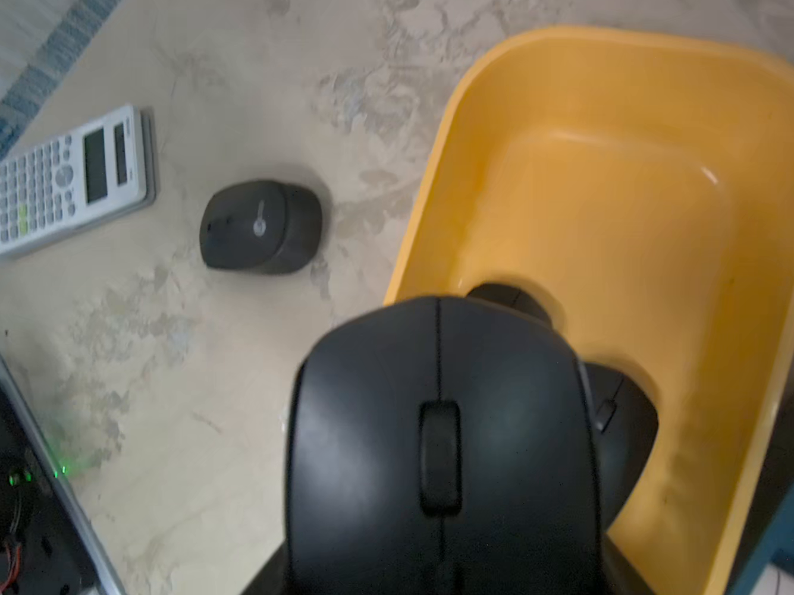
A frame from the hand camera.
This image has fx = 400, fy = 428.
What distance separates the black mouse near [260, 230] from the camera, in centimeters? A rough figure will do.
26cm

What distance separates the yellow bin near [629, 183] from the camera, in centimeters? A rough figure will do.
23cm

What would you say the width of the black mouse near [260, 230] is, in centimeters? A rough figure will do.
6cm

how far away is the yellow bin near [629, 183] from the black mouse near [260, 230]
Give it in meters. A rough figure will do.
0.23m

